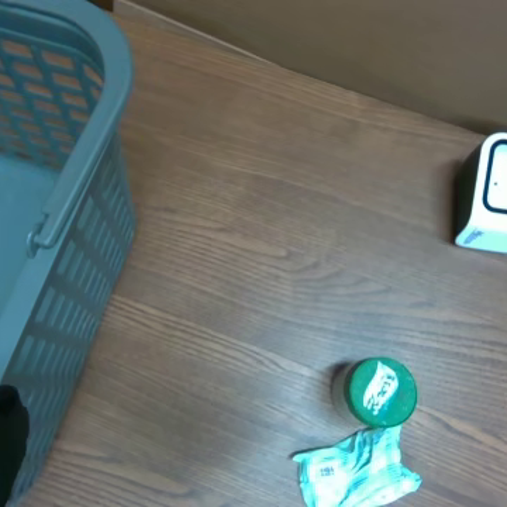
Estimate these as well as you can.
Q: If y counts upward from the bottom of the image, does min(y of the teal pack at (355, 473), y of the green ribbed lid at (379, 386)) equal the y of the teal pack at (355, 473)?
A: Yes.
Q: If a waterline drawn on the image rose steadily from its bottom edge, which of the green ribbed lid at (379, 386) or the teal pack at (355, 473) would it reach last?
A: The green ribbed lid.
